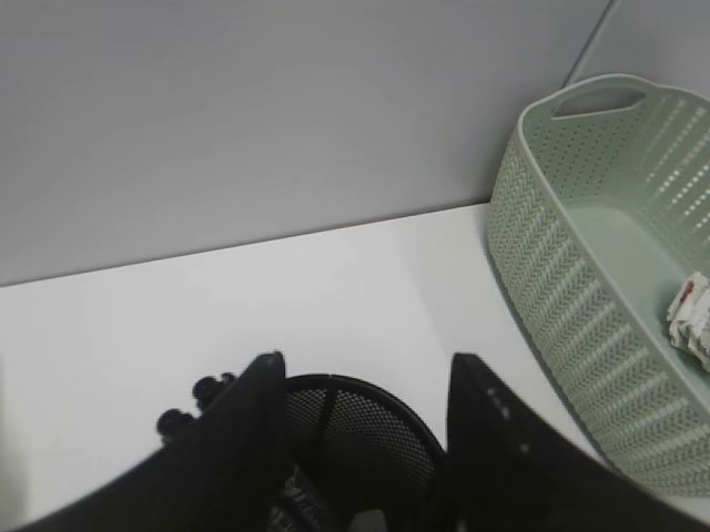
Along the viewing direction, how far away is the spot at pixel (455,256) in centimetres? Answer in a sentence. The camera is 33.9 centimetres from the spot at pixel (455,256).
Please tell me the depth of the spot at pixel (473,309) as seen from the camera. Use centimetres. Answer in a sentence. I'd estimate 31.7 centimetres.
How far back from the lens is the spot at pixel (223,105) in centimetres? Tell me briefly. Looks like 23.7 centimetres.
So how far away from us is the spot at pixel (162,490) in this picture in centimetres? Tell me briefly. 6.9 centimetres, roughly.
